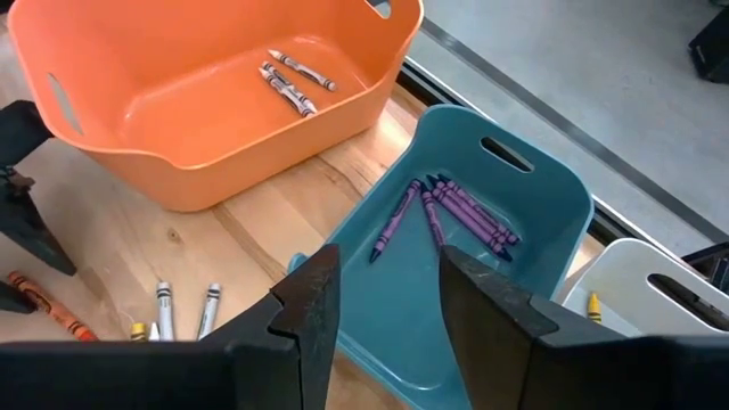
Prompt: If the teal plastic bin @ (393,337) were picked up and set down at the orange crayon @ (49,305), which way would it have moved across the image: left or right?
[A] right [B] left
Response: B

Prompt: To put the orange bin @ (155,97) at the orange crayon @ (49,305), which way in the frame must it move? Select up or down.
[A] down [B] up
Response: A

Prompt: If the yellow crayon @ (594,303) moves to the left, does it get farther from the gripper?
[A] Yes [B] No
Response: B

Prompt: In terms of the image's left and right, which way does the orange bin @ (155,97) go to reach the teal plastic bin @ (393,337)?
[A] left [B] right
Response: B

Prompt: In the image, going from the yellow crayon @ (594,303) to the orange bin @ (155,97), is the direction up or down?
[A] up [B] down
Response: A

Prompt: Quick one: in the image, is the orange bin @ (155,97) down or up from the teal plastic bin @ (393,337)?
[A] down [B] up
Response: B

